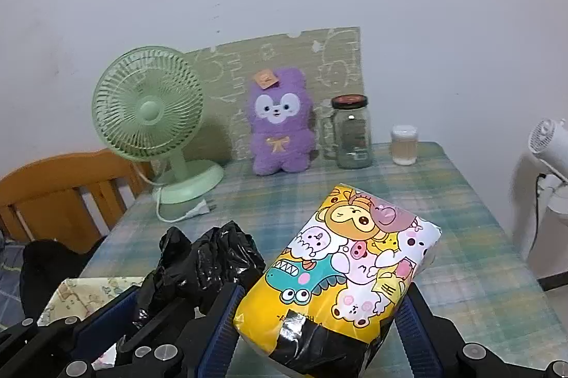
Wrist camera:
Prompt: To swap the places of the purple plush toy and the green fan, which way in the image must the purple plush toy move, right or left?
Response: Left

Prompt: Is it true that the green fan is anywhere but the right half of the image?
Response: Yes

Prompt: If you resized a life-size image of the yellow cartoon-printed soft tissue pack to match the actual dimensions of the purple plush toy, would you be shrinking it?
Response: No

Prompt: If the arm drove the camera straight at either of the purple plush toy or the yellow cartoon-printed soft tissue pack at the same speed, which would leave less time to stop before impact?
Response: The yellow cartoon-printed soft tissue pack

Prompt: Does the yellow cartoon-printed soft tissue pack fail to be nearer the camera than the green fan?
Response: No

